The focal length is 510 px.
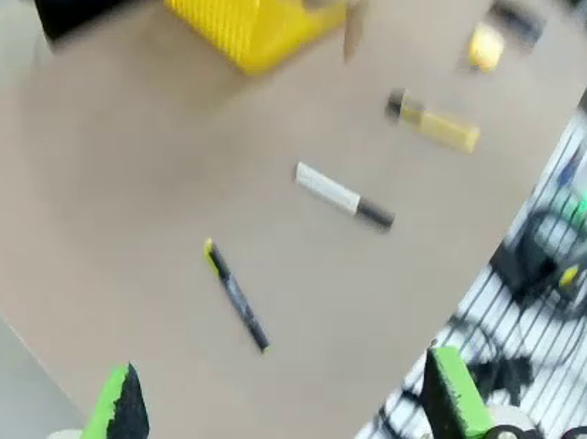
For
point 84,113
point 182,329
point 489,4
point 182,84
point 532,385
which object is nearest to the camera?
point 182,329

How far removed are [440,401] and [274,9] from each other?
19.32 inches

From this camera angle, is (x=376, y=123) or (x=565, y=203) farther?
(x=565, y=203)

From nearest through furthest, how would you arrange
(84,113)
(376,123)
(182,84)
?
(84,113), (182,84), (376,123)

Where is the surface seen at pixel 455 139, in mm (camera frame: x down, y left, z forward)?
(-115, -237, 717)

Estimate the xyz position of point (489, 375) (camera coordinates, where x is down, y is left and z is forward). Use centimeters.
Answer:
(24.3, -30.8, 73.7)

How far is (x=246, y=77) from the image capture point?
2.157 ft

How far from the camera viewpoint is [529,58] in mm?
862

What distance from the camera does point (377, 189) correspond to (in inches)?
25.53

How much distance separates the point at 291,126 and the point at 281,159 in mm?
52

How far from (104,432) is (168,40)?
0.63 metres

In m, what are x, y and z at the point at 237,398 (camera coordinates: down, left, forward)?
(0.185, 0.056, 0.506)

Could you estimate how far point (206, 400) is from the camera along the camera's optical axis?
496 mm

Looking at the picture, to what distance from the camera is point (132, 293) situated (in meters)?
0.52

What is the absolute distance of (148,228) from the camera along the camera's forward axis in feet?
1.79

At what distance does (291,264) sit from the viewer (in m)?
0.58

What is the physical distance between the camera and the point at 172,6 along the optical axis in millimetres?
664

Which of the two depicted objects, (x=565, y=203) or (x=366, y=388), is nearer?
(x=366, y=388)

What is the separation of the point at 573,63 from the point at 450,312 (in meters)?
0.65

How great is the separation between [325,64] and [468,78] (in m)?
0.25

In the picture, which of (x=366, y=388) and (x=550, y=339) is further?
(x=550, y=339)

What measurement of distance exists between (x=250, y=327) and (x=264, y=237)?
10.6 centimetres

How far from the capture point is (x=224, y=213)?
1.895 ft
